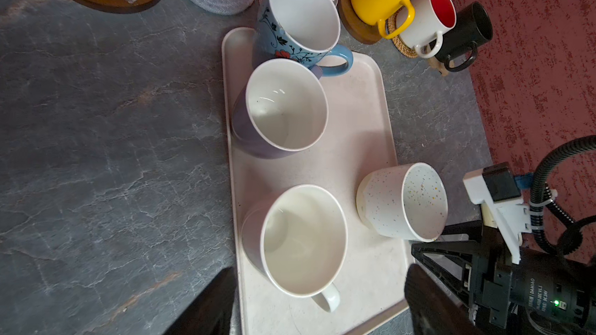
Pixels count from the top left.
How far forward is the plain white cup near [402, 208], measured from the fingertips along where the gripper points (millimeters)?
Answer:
159 mm
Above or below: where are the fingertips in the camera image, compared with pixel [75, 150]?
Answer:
Below
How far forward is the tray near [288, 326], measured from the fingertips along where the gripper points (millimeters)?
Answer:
92 mm
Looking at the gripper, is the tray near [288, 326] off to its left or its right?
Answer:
Left
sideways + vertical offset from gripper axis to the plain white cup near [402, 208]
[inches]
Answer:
Right by 3.8 in, down by 4.2 in
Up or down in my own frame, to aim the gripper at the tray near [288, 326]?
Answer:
Down
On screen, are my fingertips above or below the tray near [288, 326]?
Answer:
Above
